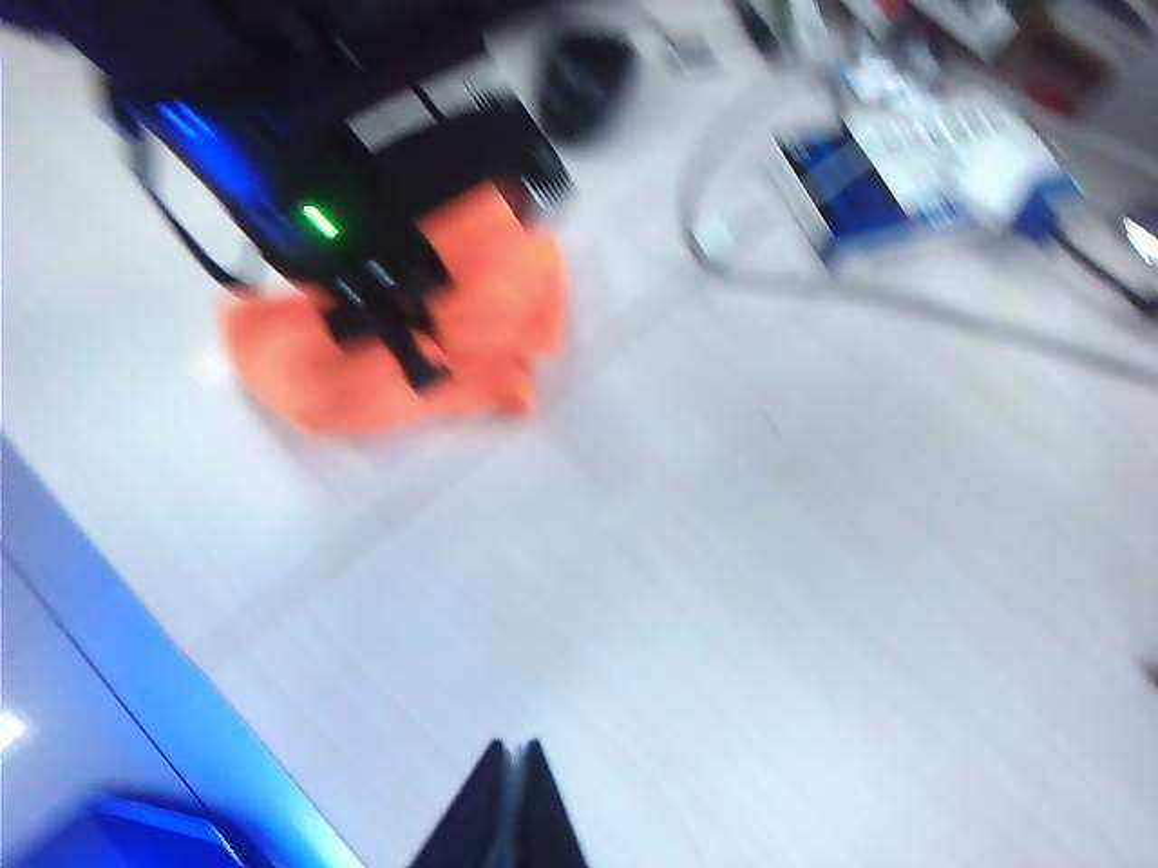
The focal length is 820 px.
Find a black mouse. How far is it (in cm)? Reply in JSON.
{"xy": [583, 80], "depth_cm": 51.9}
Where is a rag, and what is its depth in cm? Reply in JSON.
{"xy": [500, 299], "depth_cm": 39.9}
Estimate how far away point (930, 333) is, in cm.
50.3
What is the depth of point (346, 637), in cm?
37.6
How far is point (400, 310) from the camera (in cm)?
33.9
